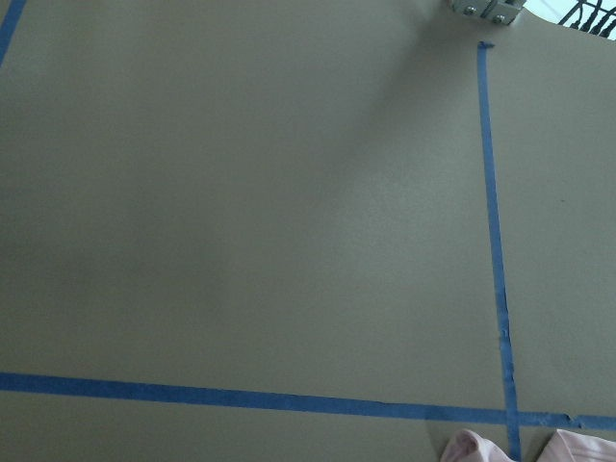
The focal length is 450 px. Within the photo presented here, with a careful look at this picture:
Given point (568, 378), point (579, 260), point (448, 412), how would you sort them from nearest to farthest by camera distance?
point (448, 412) < point (568, 378) < point (579, 260)

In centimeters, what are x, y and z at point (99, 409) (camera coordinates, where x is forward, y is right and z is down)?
(26.5, -12.4, 10.4)

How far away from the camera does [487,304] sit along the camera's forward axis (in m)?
0.348

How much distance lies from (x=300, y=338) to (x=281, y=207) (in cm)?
9.7

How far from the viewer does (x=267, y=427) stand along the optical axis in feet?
0.925

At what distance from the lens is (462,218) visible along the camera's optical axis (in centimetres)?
36.9

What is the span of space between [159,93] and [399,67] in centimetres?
21.1

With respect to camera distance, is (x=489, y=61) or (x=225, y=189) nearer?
(x=225, y=189)

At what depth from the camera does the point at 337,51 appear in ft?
1.297

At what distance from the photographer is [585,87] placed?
0.456m

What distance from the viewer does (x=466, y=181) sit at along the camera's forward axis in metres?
0.382

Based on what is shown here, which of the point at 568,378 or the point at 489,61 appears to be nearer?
the point at 568,378

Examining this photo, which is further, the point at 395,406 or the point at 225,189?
the point at 225,189

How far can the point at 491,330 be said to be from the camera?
1.120 ft

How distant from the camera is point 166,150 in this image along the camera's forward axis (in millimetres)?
329

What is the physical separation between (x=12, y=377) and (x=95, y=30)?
25.8 centimetres

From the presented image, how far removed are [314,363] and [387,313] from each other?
0.215 ft

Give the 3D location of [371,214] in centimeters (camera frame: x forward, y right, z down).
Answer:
(35.0, 4.9, -1.5)

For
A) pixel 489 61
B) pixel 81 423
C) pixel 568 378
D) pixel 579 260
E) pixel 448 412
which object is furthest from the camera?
pixel 489 61

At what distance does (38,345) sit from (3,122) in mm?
157

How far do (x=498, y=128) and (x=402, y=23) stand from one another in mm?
134

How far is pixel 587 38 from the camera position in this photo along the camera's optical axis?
482 millimetres

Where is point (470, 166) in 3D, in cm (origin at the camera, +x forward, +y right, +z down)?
(38.9, 14.0, -5.9)
